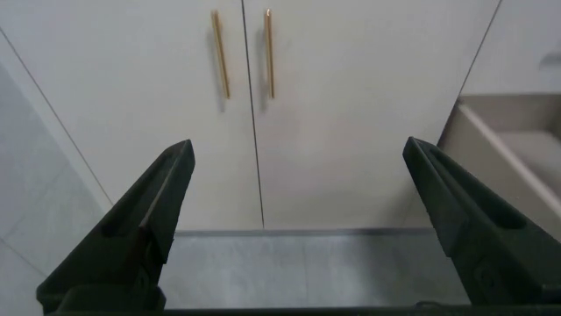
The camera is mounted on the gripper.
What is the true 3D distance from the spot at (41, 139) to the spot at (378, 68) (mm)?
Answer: 599mm
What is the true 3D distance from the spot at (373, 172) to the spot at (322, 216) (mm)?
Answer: 184mm
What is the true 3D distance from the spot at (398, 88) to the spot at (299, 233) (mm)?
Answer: 536mm
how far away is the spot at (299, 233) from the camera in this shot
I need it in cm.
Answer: 87.2cm
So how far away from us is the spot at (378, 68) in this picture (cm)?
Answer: 45.8cm
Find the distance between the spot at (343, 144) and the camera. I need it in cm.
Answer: 56.5cm
